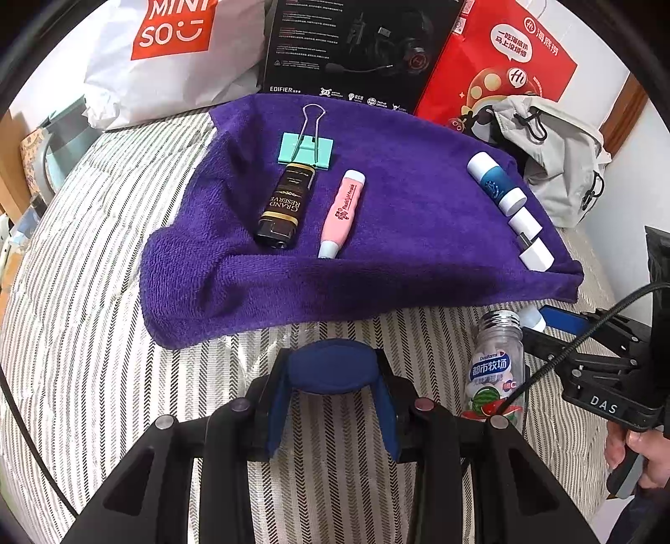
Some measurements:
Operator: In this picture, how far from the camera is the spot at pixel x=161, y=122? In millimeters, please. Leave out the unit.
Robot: 209
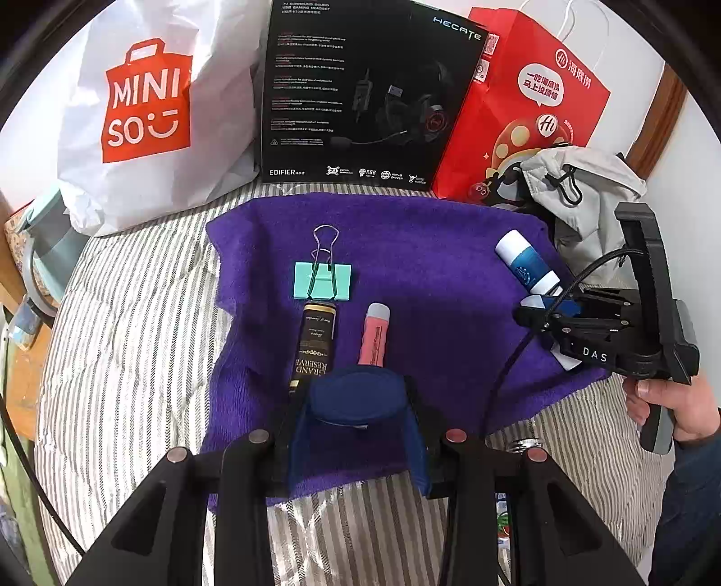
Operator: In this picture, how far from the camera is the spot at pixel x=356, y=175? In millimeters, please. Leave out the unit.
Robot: 296
